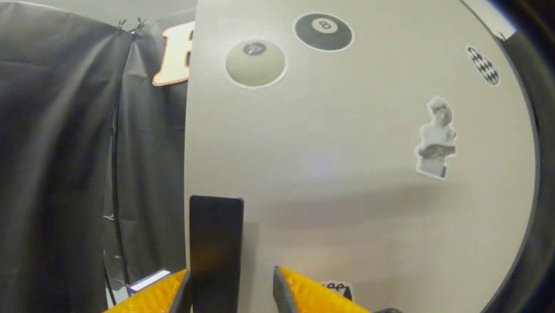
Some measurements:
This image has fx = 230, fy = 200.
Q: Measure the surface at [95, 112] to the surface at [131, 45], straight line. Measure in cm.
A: 35.6
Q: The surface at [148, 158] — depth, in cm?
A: 60.2
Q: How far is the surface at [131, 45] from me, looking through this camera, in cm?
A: 70.1
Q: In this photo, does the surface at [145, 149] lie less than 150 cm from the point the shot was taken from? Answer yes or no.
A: yes
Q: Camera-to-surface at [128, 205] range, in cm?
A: 59.1
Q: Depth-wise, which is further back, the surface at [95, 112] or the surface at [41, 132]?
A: surface at [95, 112]
